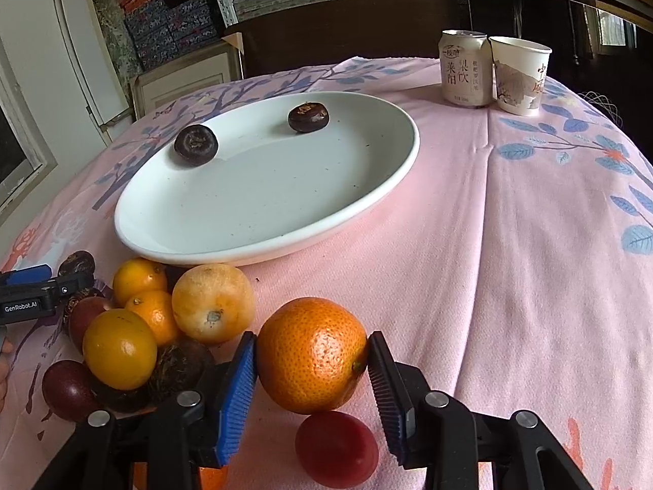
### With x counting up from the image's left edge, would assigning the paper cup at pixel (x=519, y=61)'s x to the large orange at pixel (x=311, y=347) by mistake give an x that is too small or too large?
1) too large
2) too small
1)

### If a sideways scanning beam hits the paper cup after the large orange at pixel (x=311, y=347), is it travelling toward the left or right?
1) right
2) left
1)

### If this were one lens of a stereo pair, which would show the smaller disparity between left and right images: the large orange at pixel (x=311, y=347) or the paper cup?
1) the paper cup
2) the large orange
1)

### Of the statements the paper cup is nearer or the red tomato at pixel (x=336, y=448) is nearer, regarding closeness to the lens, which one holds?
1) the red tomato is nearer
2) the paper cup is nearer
1)

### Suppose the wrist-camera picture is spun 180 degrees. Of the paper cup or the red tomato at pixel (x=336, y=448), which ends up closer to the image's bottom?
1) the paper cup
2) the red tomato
1)

